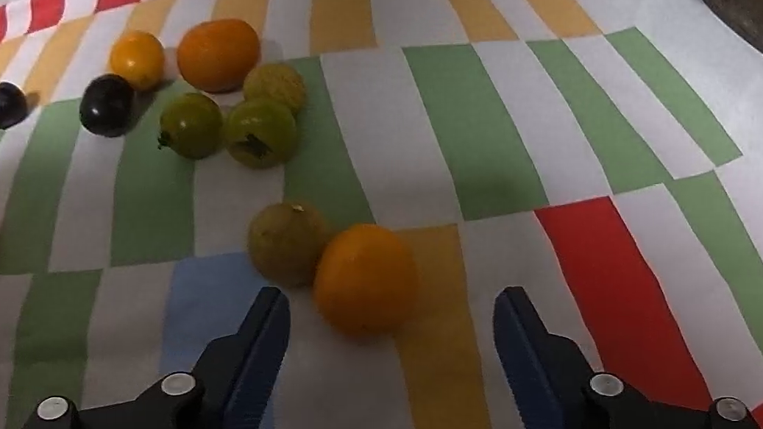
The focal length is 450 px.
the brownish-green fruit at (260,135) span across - 29 mm.
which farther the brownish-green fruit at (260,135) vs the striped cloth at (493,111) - The striped cloth.
